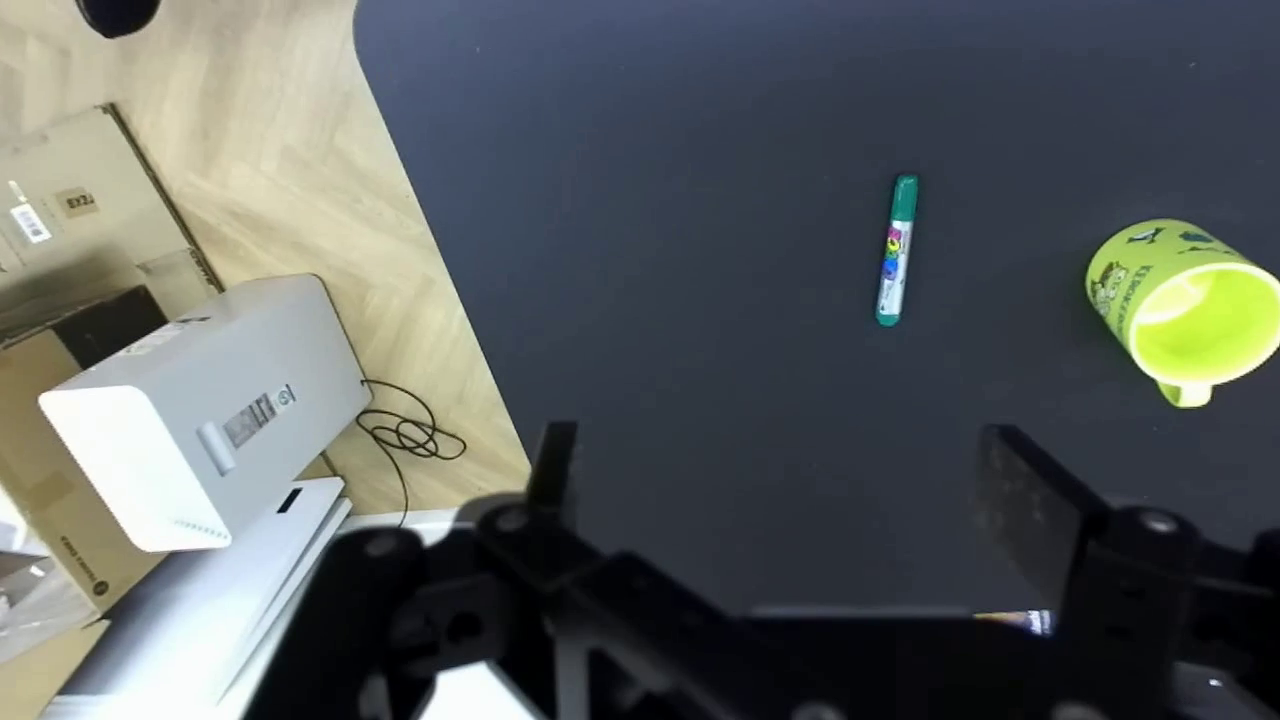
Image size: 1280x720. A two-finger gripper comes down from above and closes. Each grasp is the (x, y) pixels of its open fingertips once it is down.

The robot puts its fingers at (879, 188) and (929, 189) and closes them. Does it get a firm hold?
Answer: No

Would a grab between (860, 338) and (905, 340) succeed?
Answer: No

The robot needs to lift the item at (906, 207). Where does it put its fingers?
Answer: [[871, 248], [919, 250]]

